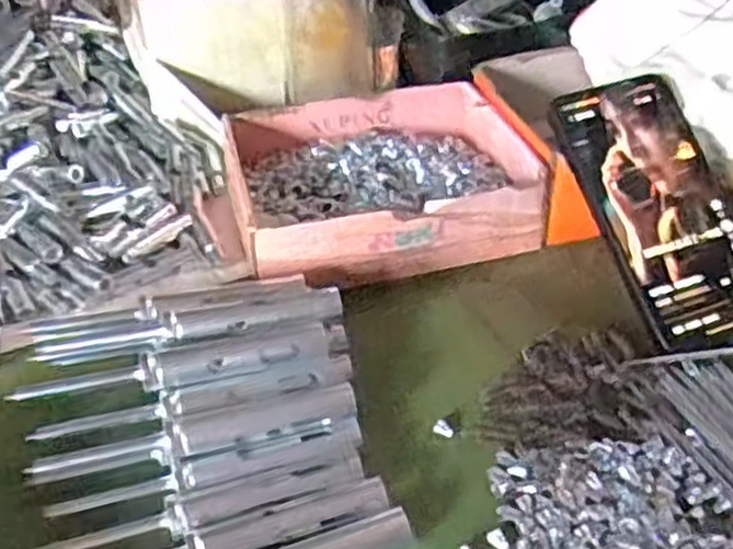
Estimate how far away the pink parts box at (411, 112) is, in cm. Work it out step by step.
Edge pixels: (231, 210), (543, 163)
Actual size ≈ 19.1 cm
Size in the image = √((543 - 231)² + (210 - 163)²) = 316 px
Focal length ≈ 840 px
Depth = focal length × actual size / size in the image = 840 × 19.1 / 316 = 50.8 cm
